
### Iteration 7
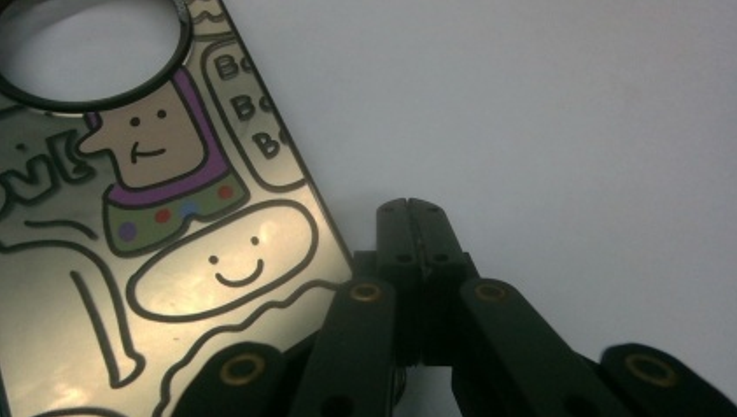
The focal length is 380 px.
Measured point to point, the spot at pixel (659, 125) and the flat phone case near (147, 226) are 18.0 cm apart.

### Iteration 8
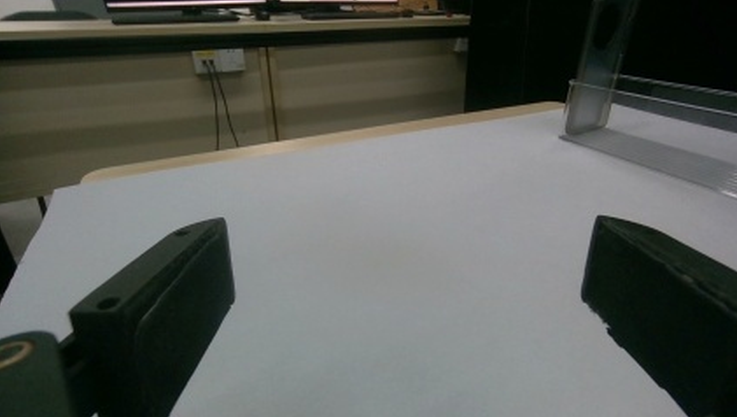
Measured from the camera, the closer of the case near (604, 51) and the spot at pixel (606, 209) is the spot at pixel (606, 209).
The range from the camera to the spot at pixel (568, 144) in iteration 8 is 47.6 cm.
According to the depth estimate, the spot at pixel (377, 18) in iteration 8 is 154.2 cm from the camera.
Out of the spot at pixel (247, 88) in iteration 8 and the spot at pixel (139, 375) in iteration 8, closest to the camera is the spot at pixel (139, 375) in iteration 8.
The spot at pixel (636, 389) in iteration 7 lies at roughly 5.3 cm from the camera.
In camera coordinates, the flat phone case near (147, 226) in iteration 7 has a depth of 9.1 cm.
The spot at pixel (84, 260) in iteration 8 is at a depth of 27.2 cm.
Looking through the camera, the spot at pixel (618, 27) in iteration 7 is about 16.3 cm away.
